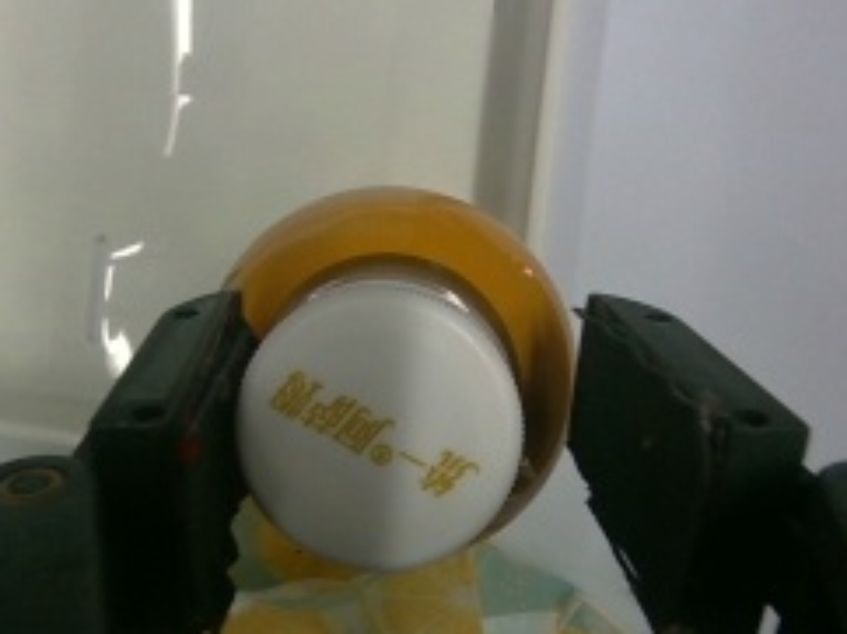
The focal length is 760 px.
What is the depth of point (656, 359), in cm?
8.6
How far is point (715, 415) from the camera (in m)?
0.074
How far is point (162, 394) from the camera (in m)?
0.080
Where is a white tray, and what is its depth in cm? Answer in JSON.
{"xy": [127, 75], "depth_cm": 24.3}
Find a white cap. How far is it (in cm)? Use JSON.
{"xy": [383, 411], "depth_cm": 8.5}
